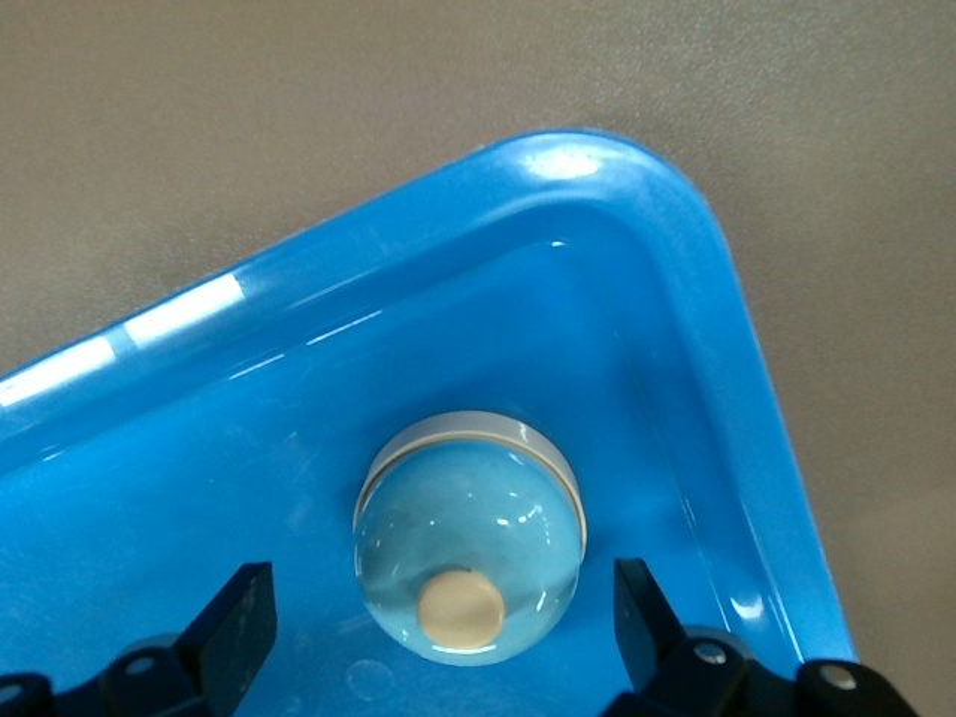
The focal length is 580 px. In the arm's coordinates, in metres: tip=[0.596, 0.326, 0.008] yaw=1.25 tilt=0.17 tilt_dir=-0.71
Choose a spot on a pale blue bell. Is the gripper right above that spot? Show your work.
Pale blue bell: pixel (466, 539)
Going straight down, the gripper lands at: (443, 571)
Offset right in the picture ≈ 0.009 m
Offset up in the picture ≈ 0.027 m
Picture right, in the arm's axes = (cos(yaw), sin(yaw)) = (cos(1.25), sin(1.25)) = (0.315, 0.949)
Picture up, in the arm's axes = (-sin(yaw), cos(yaw)) = (-0.949, 0.315)
Move = offset right × picture right + offset up × picture up = 0.009 × (0.315, 0.949) + 0.027 × (-0.949, 0.315) = (-0.023, 0.017) m
Goal = tip + move = (0.596, 0.326) + (-0.023, 0.017) = (0.573, 0.343) m
Length of the move = √((-0.023)² + 0.017²) = 0.029 m
Lined up (within 0.02 m)? 0.029 ≥ 0.02, so no
